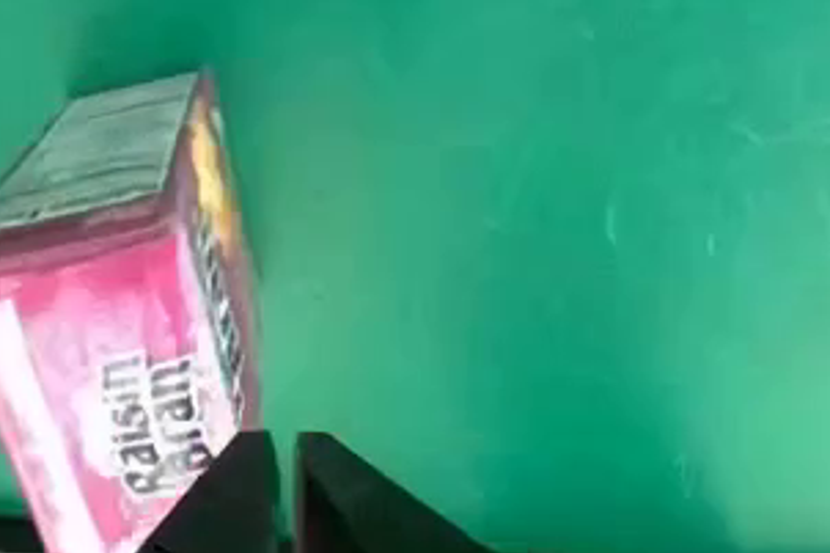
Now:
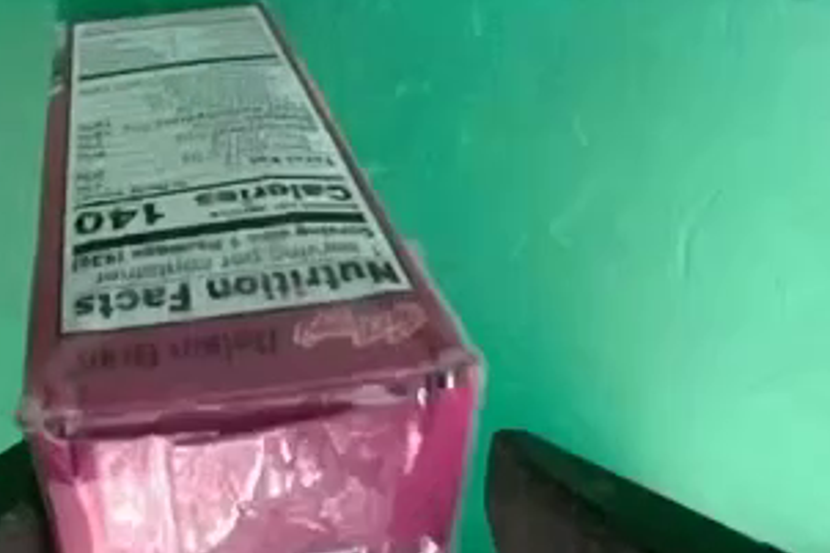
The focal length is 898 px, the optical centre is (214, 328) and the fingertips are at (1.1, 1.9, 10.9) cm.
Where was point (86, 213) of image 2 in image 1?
[14, 186]
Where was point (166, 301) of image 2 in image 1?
[26, 215]
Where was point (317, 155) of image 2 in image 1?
[156, 142]
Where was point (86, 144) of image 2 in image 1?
[37, 157]
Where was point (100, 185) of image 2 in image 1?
[30, 173]
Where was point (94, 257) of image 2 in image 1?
[4, 202]
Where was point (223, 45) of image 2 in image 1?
[154, 96]
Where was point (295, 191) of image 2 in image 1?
[127, 160]
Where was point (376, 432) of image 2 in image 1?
[126, 267]
